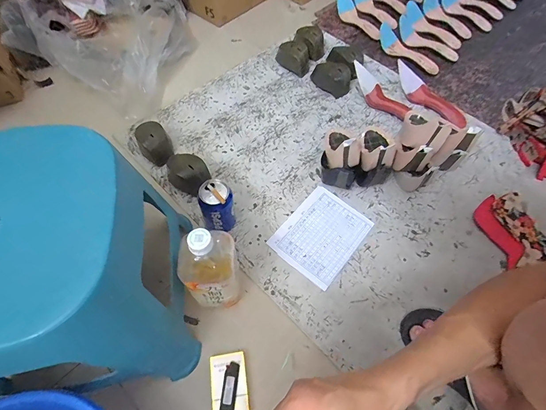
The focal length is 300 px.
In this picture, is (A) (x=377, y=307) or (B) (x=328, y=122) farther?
(B) (x=328, y=122)

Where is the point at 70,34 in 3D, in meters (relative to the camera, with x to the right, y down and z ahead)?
(-0.532, -0.449, 0.797)

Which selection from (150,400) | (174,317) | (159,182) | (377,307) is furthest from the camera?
(159,182)

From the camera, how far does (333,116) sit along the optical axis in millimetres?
817

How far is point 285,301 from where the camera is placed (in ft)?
1.857

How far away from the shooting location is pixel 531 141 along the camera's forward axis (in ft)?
2.533

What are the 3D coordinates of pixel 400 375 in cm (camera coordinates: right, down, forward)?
(11.8, 15.8, 28.1)

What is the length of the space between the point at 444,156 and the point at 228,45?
2.403 ft

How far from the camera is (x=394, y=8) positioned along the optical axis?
1.066 meters

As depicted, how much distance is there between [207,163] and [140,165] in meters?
0.158

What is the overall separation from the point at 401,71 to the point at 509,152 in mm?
362

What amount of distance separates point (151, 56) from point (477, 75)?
37.79 inches

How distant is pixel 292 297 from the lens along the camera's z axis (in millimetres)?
572

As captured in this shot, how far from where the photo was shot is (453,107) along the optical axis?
848 mm

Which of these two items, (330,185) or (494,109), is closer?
(330,185)

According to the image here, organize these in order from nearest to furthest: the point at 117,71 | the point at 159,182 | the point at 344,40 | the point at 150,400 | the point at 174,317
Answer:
the point at 174,317 < the point at 150,400 < the point at 159,182 < the point at 117,71 < the point at 344,40

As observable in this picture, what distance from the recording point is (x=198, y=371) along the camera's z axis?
518mm

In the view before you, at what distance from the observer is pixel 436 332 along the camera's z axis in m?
0.303

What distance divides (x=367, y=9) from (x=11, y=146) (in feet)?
3.806

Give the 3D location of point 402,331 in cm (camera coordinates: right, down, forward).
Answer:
(23.1, 22.5, 53.9)

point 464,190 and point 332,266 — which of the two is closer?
point 332,266

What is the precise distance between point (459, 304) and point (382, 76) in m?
0.796

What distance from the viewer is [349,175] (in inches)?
25.03
